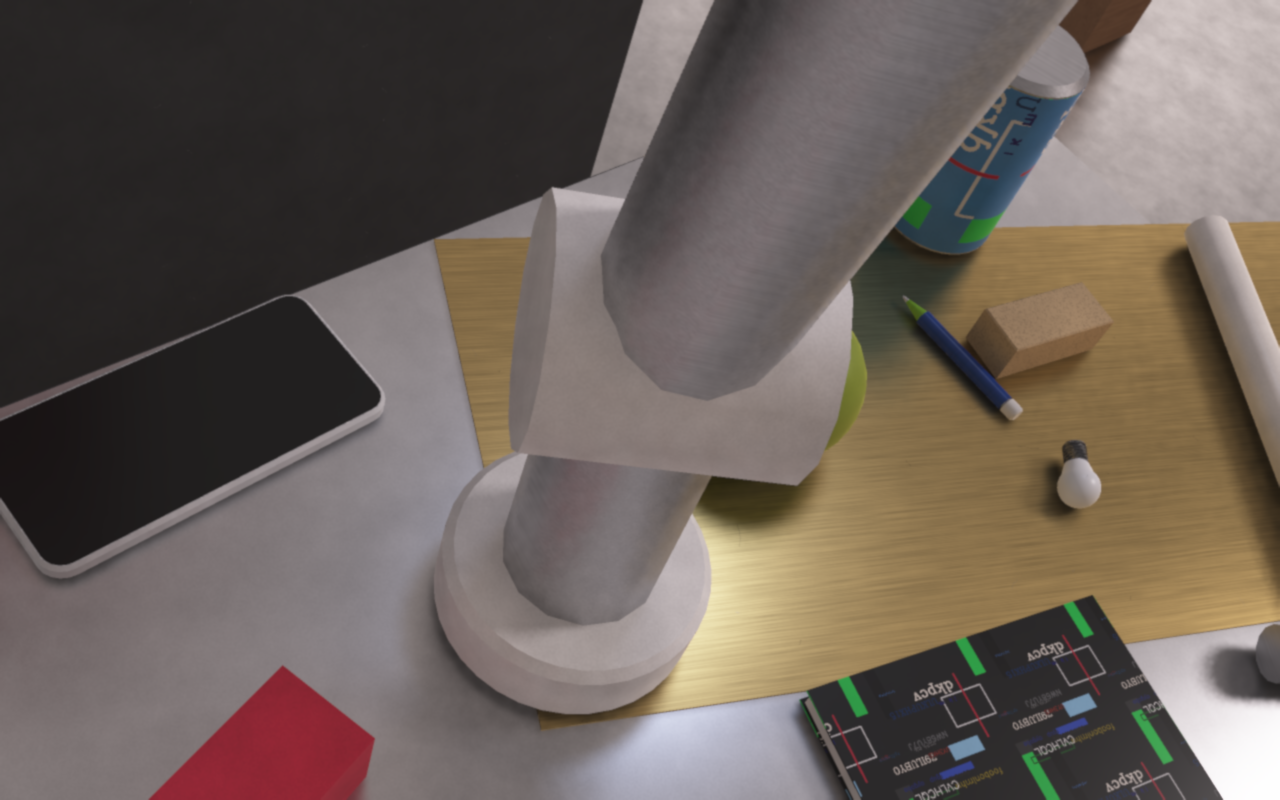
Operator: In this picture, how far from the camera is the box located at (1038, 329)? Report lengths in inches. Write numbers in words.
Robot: twenty-seven inches
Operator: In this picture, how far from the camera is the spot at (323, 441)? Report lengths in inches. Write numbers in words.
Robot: twenty-three inches
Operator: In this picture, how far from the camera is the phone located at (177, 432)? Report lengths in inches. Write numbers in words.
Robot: twenty-two inches
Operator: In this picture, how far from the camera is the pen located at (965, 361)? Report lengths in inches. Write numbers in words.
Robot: twenty-seven inches
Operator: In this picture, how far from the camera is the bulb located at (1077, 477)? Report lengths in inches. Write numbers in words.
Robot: twenty-six inches
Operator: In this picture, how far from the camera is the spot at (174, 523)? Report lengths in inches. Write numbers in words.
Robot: twenty-one inches
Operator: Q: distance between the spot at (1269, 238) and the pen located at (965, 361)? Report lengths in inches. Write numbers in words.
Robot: eleven inches
